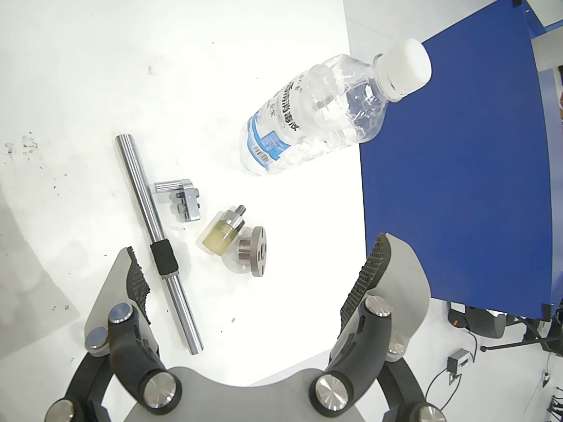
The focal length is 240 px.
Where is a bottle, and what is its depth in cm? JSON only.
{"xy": [334, 107], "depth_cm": 16.0}
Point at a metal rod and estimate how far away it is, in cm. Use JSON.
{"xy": [126, 143], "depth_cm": 21.5}
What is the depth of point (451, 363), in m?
1.841
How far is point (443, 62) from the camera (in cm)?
45.2
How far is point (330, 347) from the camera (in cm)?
35.3
